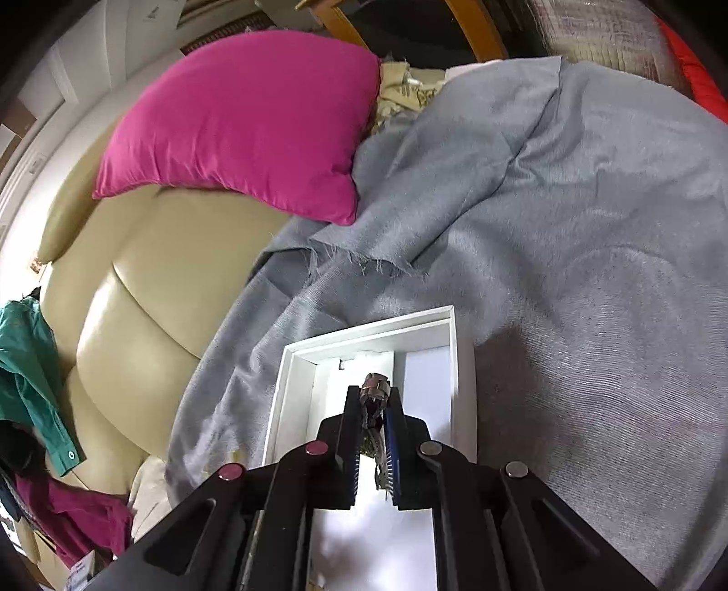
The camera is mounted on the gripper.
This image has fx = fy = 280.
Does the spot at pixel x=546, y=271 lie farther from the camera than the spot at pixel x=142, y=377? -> No
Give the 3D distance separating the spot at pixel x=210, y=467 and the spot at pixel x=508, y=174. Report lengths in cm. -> 45.9
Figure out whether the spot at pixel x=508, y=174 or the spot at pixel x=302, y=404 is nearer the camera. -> spot at pixel x=302, y=404
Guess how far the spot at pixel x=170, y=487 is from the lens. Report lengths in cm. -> 25.7
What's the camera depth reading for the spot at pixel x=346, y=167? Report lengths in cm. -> 27.1
